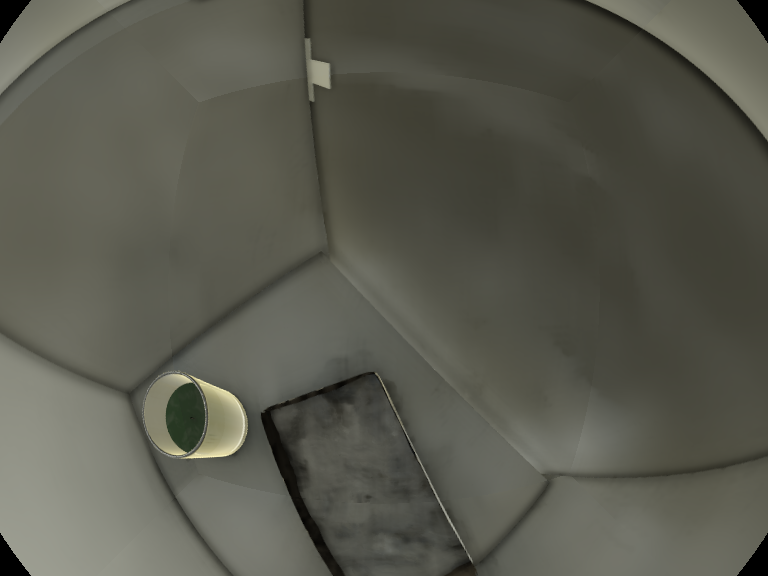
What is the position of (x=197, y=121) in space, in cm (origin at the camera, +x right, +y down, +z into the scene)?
(-13.6, -12.2, 14.2)

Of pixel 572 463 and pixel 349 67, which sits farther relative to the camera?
pixel 572 463

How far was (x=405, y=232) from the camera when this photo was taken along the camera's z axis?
217 mm

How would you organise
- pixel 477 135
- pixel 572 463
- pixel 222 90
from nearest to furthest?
pixel 477 135 < pixel 222 90 < pixel 572 463

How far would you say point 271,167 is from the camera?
22.4cm

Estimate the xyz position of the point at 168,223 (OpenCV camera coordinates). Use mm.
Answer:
(-184, -55, 179)

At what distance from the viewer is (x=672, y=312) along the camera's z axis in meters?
0.075

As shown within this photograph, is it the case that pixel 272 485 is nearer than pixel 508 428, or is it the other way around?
pixel 272 485

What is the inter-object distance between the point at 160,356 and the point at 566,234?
0.416 metres

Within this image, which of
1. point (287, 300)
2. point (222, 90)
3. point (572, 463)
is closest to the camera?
point (222, 90)

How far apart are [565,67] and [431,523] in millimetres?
332

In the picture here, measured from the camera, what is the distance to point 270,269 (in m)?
0.324

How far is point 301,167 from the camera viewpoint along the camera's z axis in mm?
249

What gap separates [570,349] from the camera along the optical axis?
143 millimetres

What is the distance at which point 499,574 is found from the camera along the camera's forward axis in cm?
14.5

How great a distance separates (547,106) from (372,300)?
317mm

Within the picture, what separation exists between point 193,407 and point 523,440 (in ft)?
1.182

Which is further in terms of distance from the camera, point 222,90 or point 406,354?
point 406,354

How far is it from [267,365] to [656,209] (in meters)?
0.350

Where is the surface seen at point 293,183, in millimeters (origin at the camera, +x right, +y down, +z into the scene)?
(-93, -107, 257)

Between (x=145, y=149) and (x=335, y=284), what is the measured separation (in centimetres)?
26.7

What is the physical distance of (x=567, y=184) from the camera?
0.095m

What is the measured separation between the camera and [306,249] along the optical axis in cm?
34.9
